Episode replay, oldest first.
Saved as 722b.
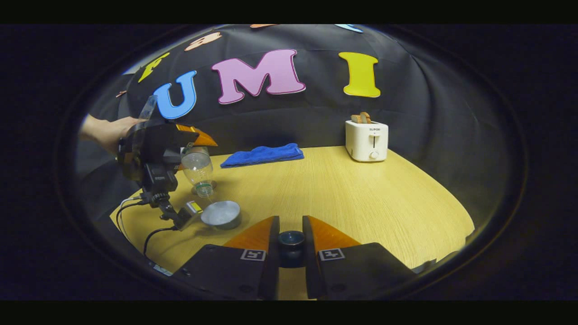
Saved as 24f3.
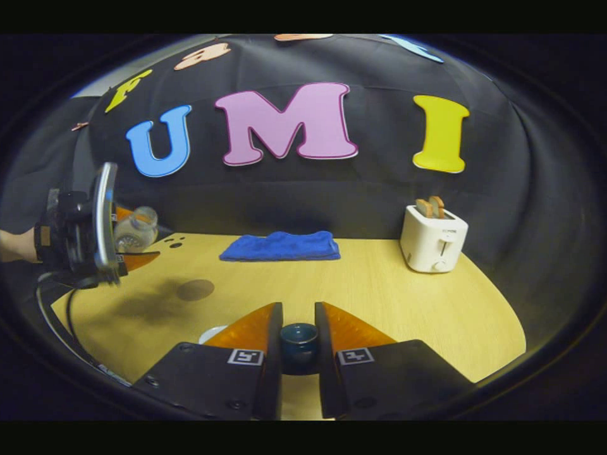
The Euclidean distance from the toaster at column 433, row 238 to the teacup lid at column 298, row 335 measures forty-one centimetres.
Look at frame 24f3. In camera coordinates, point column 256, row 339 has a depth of nine centimetres.
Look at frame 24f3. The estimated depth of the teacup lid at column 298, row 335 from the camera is ten centimetres.
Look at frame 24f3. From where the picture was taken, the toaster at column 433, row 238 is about thirty-eight centimetres away.
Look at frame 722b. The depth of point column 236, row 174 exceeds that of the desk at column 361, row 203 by twenty-one centimetres.
